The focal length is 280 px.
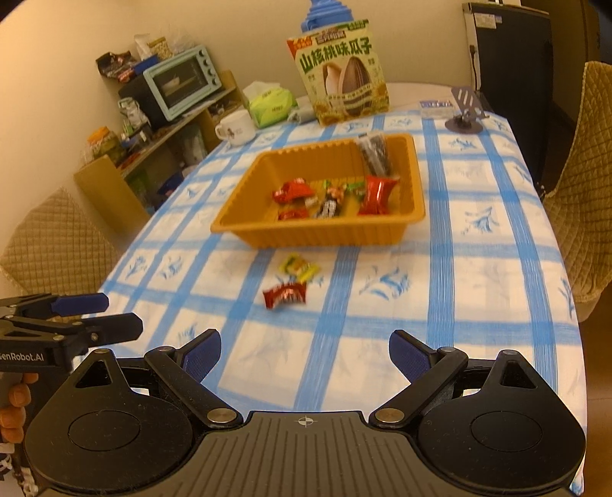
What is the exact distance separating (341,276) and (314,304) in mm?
48

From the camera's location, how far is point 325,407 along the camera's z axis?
24.7 centimetres

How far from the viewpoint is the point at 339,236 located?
1.160 ft

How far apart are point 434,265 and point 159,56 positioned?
1501mm

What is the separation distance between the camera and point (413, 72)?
1.023 metres

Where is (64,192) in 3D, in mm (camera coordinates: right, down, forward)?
(-957, -285, 807)

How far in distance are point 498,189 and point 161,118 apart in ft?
4.482

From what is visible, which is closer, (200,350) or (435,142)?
(200,350)

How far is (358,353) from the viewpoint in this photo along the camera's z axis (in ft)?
0.906

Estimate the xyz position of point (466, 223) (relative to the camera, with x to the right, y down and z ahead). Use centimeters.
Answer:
(21.5, -5.5, 33.8)

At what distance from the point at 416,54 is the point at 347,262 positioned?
1.188 m

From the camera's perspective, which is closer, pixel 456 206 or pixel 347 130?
pixel 456 206

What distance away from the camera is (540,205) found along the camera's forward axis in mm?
320

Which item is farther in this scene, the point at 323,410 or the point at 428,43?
the point at 428,43

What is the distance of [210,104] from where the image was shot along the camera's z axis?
1.210 m

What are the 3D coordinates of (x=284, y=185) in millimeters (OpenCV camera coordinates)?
(-35, -136, 476)

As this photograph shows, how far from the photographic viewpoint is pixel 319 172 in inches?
19.02

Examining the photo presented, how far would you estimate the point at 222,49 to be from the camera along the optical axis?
1187mm

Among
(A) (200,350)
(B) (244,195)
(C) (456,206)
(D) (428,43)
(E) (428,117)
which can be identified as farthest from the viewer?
(D) (428,43)

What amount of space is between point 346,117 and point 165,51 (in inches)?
43.37

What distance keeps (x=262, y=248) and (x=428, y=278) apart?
0.238 m

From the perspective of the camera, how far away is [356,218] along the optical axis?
30.8 cm

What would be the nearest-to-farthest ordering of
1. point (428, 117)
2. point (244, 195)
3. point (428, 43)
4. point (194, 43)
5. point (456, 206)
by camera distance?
point (456, 206)
point (244, 195)
point (428, 117)
point (428, 43)
point (194, 43)
